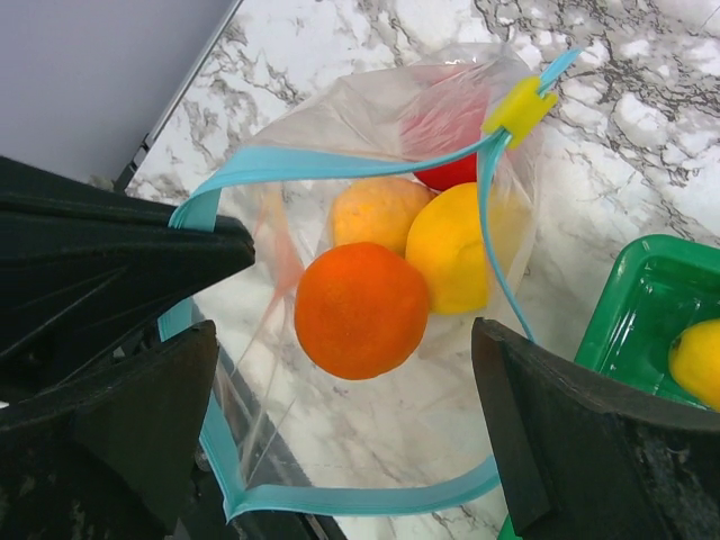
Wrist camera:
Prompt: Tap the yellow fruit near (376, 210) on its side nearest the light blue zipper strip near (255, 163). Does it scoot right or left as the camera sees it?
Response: right

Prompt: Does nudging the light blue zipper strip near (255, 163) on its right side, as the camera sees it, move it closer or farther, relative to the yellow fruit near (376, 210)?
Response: farther

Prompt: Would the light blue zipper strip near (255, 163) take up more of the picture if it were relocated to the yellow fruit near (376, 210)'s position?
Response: no

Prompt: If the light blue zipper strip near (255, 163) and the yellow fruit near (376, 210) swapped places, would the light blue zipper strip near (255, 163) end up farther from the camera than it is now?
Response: yes

